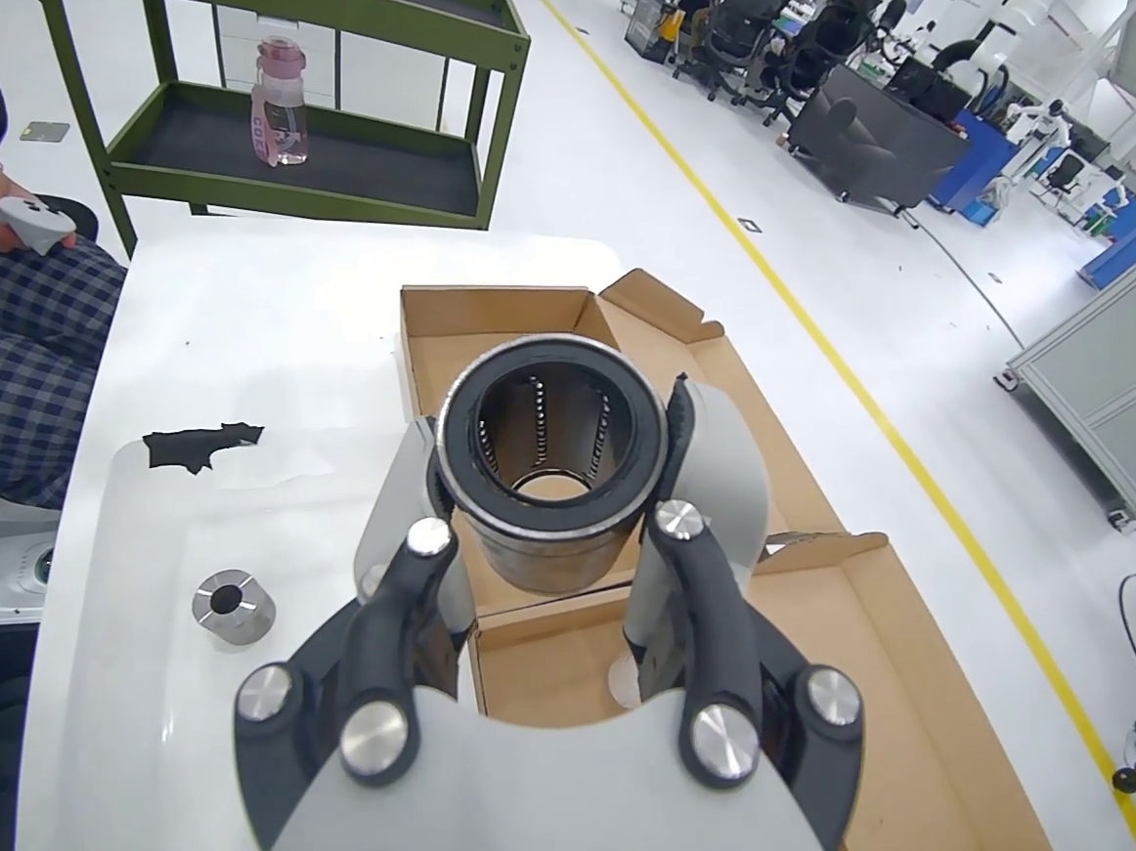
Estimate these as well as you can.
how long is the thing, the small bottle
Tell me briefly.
About 8.8 inches, I think.

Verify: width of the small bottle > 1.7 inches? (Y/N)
Y

